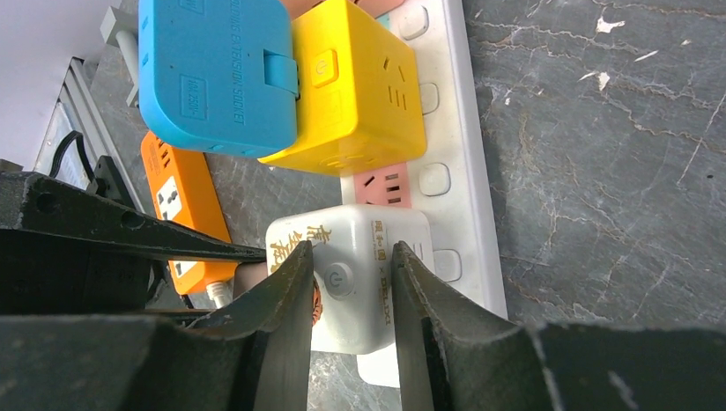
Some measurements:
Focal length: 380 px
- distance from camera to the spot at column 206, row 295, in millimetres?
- About 335 millimetres from the camera.
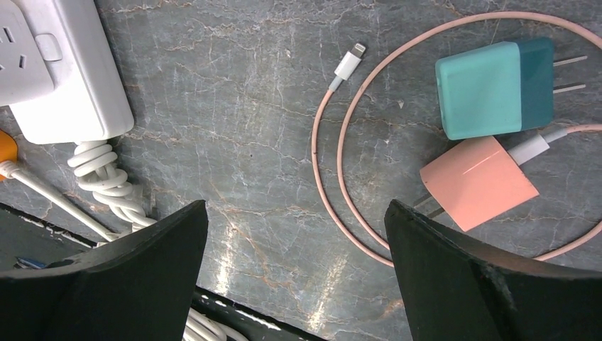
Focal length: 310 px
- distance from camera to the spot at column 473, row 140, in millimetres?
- About 160 millimetres from the camera.
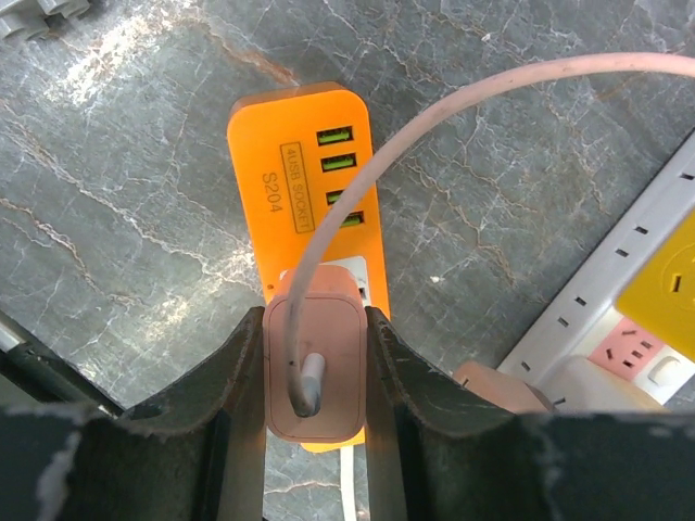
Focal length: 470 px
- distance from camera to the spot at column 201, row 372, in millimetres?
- About 94 millimetres from the camera.
